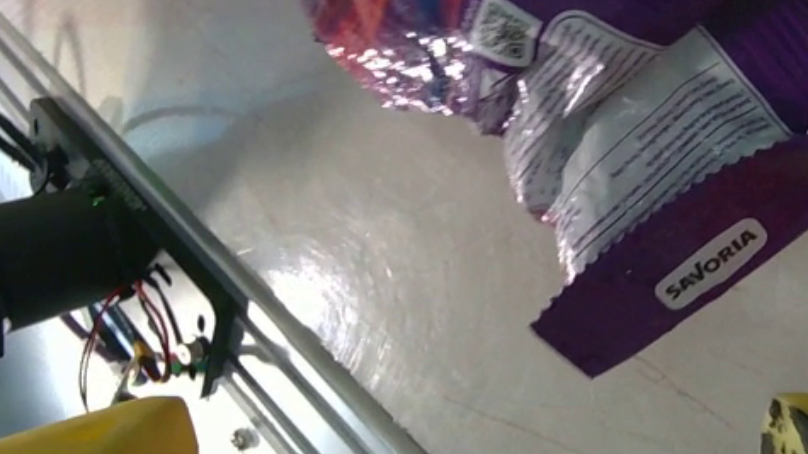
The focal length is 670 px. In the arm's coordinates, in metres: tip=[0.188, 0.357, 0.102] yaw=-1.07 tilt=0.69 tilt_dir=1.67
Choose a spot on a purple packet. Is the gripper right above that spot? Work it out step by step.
Purple packet: at (645, 56)
Going straight down, the gripper lands at: (615, 322)
Error right in the picture ≈ 0.005 m
Error up in the picture ≈ 0.050 m
Picture right, in the arm's axes = (cos(yaw), sin(yaw)) = (cos(-1.07), sin(-1.07)) = (0.480, -0.877)
Picture up, in the arm's axes = (-sin(yaw), cos(yaw)) = (0.877, 0.480)
Move = error right · picture right + error up · picture up = 0.005 · (0.480, -0.877) + 0.050 · (0.877, 0.480) = (0.046, 0.020) m
New position = tip + move = (0.188, 0.357) + (0.046, 0.020) = (0.234, 0.377) m
Distance to move = √(0.046² + 0.020²) = 0.050 m
Lined up (within 0.02 m)? 0.050 ≥ 0.02, so no
